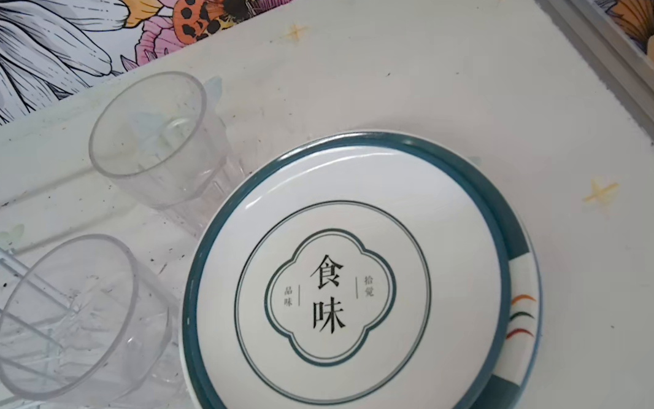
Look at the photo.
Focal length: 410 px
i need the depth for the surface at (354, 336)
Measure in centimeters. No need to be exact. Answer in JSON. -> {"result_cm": 22}
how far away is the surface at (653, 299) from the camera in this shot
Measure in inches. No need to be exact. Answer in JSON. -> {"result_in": 9}
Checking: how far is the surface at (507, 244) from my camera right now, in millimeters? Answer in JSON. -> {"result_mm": 212}
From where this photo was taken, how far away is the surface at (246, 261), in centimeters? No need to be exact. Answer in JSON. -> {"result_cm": 26}
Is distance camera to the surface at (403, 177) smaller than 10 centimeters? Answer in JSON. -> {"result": false}
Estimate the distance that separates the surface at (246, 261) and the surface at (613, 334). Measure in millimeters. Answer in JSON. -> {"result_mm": 214}
